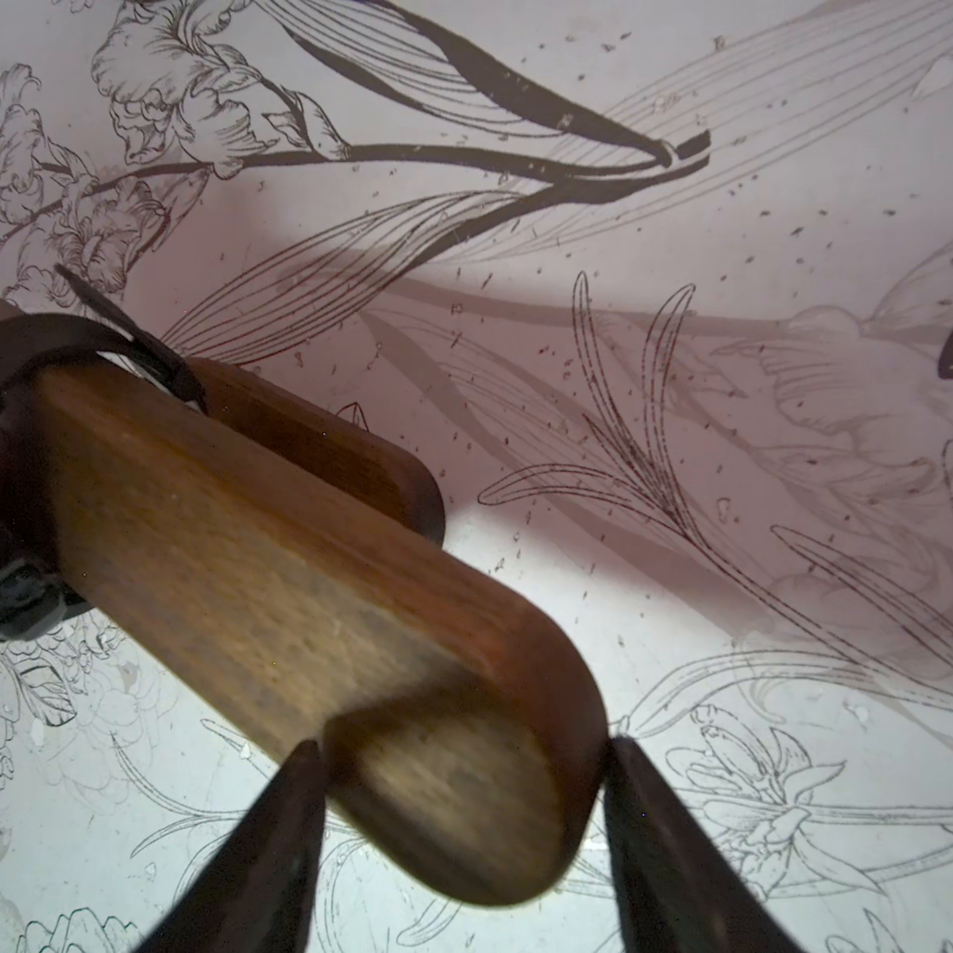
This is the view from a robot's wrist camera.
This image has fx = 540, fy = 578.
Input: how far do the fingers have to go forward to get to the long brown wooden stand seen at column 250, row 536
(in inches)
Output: 0.7
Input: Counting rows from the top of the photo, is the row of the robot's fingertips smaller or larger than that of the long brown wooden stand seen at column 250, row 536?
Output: larger
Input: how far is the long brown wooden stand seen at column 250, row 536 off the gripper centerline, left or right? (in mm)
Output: 38 left
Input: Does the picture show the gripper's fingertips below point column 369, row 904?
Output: no
